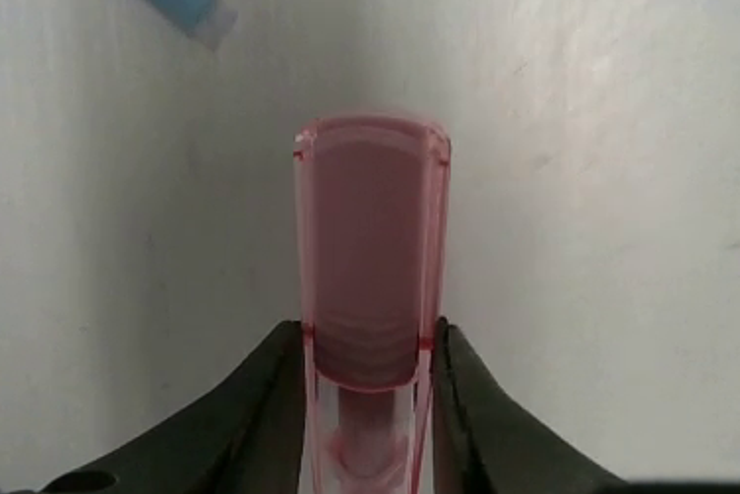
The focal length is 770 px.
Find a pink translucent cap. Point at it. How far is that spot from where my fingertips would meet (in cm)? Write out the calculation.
Where the fingertips would meet: pixel (371, 341), depth ≈ 14.9 cm
Pink translucent cap: pixel (370, 170), depth ≈ 13.3 cm
Ahead = object depth - fingertip depth = 13.3 - 14.9 = -1.6 cm
Right of the fingertips ≈ 0.1 cm
Down from the fingertips ≈ -3.1 cm
Total distance = √(ahead² + right² + down²) = √((-1.6)² + 0.1² + (-3.1)²) = 3.5 cm
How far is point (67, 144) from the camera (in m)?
0.183
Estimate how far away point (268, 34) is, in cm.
17.6
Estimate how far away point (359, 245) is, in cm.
13.7
